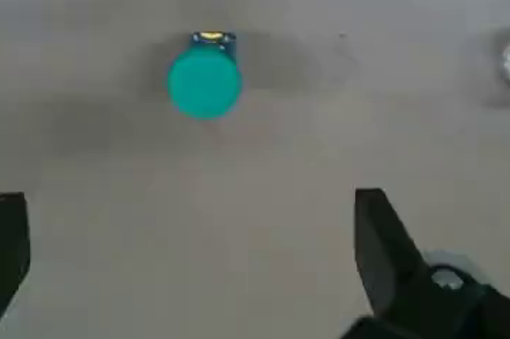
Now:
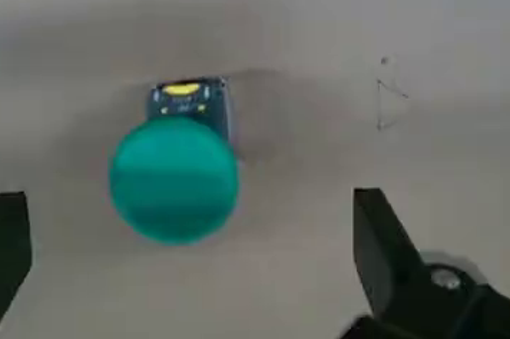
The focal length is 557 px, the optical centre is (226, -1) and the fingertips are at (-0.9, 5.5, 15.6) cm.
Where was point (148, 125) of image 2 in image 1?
[190, 52]
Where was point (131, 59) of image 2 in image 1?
[176, 15]
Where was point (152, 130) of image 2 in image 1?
[193, 56]
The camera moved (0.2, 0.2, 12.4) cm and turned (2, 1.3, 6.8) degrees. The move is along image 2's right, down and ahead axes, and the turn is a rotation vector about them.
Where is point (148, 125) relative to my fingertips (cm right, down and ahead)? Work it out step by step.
In image 1: (190, 52)
Lens distortion: small
Corrected for the turn = (190, 52) rotated by (-2, -1.3, -6.8) degrees = (185, 76)
Disparity in y = 76 - 125 = -49 px
Pixels from centre = 76 - (-1) = 77 px
Depth = (focal length · move down - pixels from centre · move ahead) / disparity = (557 · 0.2 - 77 · 12.4) / (-49) = (111.4 - 954.8) / (-49) = -843.4 / (-49) = 17.2 cm
Right of the camera = (x - centre x) · depth / focal length = (148 - 226) · 17.2 / 557 = -2.4 cm
Down from the camera = (y - centre y) · depth / focal length = (125 - (-1)) · 17.2 / 557 = 3.9 cm
Offset = (right, down, depth) - fingertips = (-2.4, 3.9, 17.2) - (-0.9, 5.5, 15.6) = (-1.5, -1.6, 1.6) cm
Between the fingers? no
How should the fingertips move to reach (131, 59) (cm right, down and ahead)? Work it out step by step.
In image 1: (176, 15)
Lens distortion: small
Corrected for the turn = (176, 15) rotated by (-2, -1.3, -6.8) degrees = (167, 41)
Disparity in x = 167 - 131 = 36 px
Pixels from centre = 167 - 226 = -59 px
Depth = (focal length · move right - pixels from centre · move ahead) / disparity = (557 · 0.2 - (-59) · 12.4) / 36 = (111.4 - (-731.6)) / 36 = 843 / 36 = 23.4 cm
Right of the camera = (x - centre x) · depth / focal length = (131 - 226) · 23.4 / 557 = -4.0 cm
Down from the camera = (y - centre y) · depth / focal length = (59 - (-1)) · 23.4 / 557 = 2.5 cm
Offset = (right, down, depth) - fingertips = (-4.0, 2.5, 23.4) - (-0.9, 5.5, 15.6) = (-3.1, -3.0, 7.8) cm
Between the fingers? no
